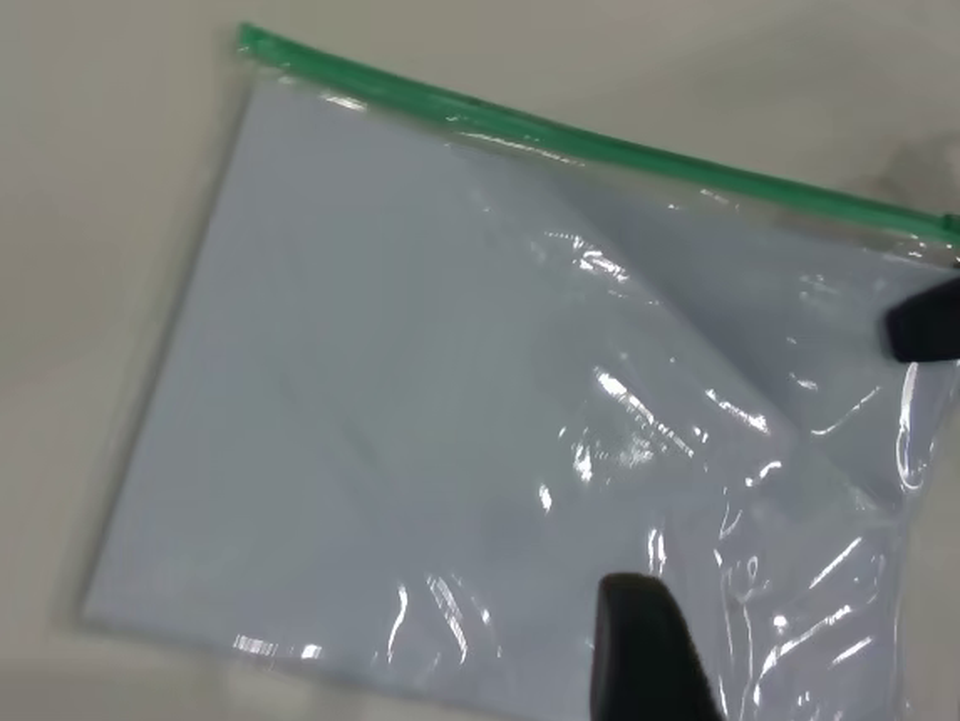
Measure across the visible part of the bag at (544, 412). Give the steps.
Real span ≈ 29.8 cm
Edges: (170, 325), (914, 499)
Apparent span = √((914 - 170)² + (499 - 325)²) = 764 px
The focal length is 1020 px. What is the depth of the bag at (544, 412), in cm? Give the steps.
Distance from the camera = focal length · real span / apparent span = 1020 · 29.8 / 764 = 39.8 cm
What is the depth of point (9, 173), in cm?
37.7
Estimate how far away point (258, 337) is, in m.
0.379
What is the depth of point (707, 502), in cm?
40.0
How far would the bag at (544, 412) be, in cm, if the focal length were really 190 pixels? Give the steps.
Distance from the camera = focal length · real span / apparent span = 190 · 29.8 / 764 = 7.4 cm
